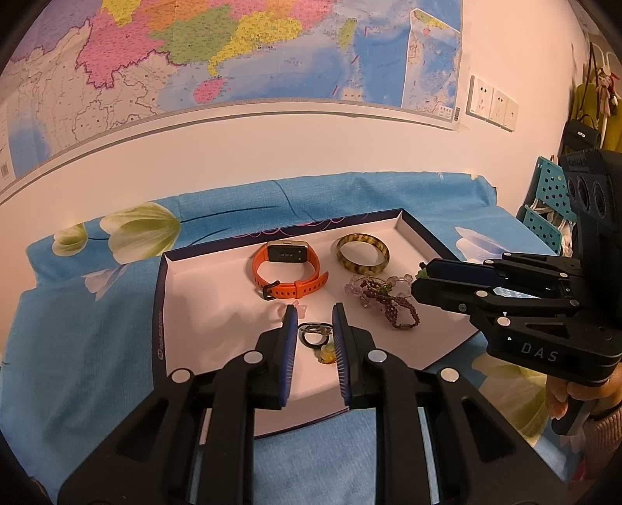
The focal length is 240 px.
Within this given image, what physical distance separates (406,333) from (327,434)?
111mm

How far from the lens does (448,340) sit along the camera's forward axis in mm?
187

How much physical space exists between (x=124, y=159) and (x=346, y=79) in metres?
0.31

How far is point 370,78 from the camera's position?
0.27 meters

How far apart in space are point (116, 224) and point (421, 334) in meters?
0.38

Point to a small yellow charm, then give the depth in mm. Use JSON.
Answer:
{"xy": [327, 354], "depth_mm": 170}

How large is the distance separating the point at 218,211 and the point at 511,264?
0.32m

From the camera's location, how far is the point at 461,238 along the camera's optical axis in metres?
0.32

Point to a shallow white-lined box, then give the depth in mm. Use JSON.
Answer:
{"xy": [410, 228], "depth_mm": 295}

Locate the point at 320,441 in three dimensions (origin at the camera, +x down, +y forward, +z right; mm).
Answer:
(130, 124, 5)

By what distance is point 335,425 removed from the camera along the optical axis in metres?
0.13

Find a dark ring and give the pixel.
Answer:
[313,333]

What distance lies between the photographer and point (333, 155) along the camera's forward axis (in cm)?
32.8

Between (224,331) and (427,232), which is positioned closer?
(224,331)

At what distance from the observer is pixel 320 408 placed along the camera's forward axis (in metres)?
0.14

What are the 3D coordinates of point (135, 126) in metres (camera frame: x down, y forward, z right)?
(-0.150, 0.200, -0.215)

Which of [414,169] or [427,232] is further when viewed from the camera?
[414,169]

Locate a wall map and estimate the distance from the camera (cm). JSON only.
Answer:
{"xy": [233, 58], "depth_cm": 19.9}

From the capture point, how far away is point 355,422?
0.14m

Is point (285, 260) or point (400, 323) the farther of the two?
point (285, 260)

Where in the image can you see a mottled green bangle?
(362, 253)

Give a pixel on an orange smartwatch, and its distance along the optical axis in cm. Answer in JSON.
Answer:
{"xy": [288, 268], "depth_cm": 24.7}

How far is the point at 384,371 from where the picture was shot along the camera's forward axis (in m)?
0.07
